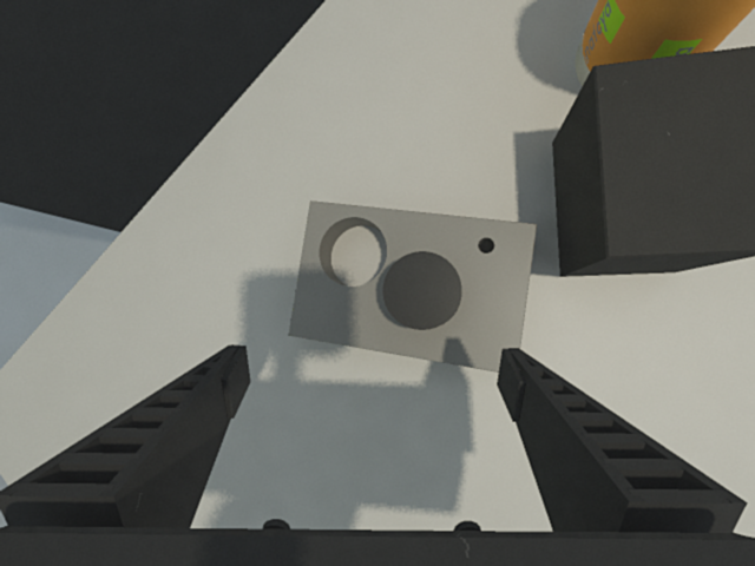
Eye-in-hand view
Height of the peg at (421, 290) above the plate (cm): 2 centimetres
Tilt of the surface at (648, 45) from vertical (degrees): 0°
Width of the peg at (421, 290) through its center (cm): 4 centimetres
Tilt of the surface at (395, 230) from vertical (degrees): 90°
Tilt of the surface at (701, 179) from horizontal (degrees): 0°
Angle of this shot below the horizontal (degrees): 78°
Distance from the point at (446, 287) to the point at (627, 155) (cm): 9 centimetres
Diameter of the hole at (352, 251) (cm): 4 centimetres
